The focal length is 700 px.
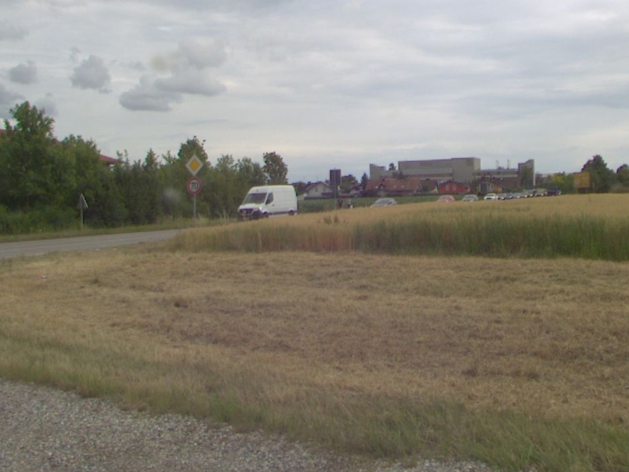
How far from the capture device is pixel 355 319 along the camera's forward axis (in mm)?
9299

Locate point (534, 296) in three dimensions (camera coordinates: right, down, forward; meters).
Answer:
(3.63, 0.95, 11.52)

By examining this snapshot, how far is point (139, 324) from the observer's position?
885 cm

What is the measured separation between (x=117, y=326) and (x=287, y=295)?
3.41 metres

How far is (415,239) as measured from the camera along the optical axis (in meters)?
18.9

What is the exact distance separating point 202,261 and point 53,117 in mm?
34173

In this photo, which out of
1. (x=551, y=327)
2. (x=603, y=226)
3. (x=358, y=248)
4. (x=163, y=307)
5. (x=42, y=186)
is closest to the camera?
(x=551, y=327)

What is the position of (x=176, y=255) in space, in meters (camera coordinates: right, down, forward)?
(-3.68, 0.50, 18.87)

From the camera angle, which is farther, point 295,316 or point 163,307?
point 163,307

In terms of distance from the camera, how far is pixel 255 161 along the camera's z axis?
71340mm

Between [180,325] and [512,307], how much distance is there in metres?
4.78

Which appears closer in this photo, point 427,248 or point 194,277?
point 194,277

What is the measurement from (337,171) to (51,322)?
200ft

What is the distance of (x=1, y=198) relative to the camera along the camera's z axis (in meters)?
47.2

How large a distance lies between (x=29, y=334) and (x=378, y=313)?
447 centimetres

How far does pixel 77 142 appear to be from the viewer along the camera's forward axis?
51.4 meters

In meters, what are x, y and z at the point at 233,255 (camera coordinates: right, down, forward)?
(-2.12, 0.47, 18.55)

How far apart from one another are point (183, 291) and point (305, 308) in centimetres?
315

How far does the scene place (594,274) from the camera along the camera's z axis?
13041mm

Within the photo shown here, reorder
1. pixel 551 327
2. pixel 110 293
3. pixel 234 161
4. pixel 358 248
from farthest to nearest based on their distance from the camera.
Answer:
pixel 234 161 > pixel 358 248 > pixel 110 293 > pixel 551 327

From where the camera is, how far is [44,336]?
27.1 feet

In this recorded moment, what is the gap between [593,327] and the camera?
8.16 meters

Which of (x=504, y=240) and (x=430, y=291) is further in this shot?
(x=504, y=240)
